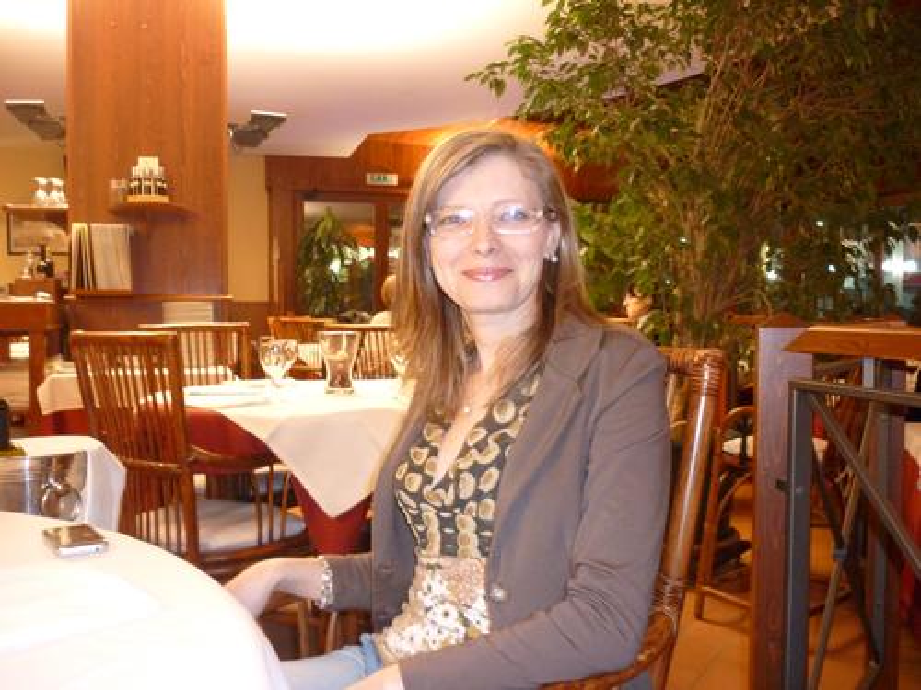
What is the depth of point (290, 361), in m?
3.068
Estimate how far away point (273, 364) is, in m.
2.967
